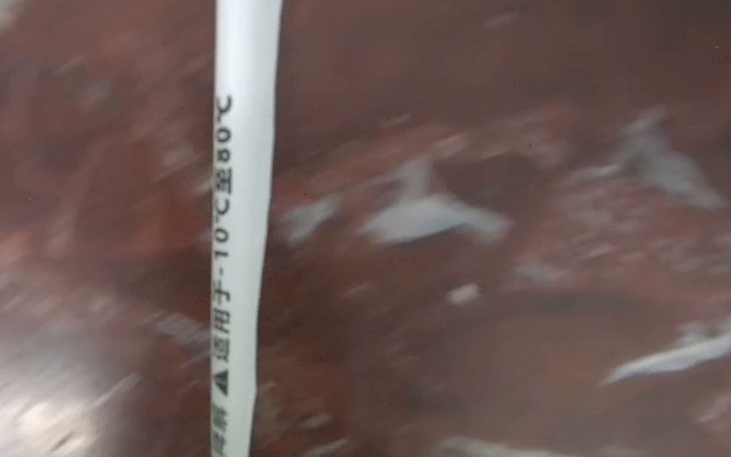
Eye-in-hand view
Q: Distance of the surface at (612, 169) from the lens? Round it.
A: 11 cm from the camera.
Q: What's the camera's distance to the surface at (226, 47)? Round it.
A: 9 cm from the camera.
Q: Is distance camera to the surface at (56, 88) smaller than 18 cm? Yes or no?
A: Yes.
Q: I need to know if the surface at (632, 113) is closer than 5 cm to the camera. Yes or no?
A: No.
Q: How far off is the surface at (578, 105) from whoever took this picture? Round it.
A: It's roughly 11 cm from the lens.
